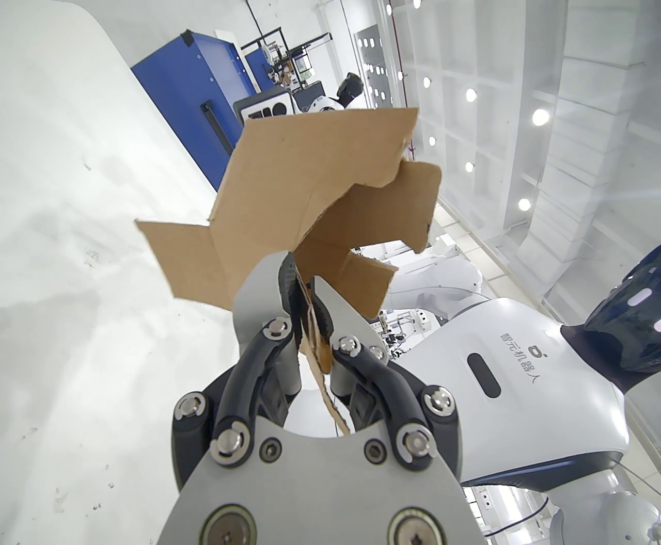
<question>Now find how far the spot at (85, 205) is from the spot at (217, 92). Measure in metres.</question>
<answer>My estimate is 0.458 metres.</answer>
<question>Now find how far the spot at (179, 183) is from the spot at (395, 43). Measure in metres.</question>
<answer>My estimate is 7.542 metres.</answer>
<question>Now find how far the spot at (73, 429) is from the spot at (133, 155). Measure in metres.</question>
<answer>My estimate is 0.414 metres.</answer>
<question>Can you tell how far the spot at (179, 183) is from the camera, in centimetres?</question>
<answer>Approximately 50.7 centimetres.</answer>
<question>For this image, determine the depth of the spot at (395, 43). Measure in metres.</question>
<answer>It's roughly 5.448 metres from the lens.</answer>
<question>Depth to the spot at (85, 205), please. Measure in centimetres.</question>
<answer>The camera is 29.6 centimetres from the spot at (85, 205).</answer>
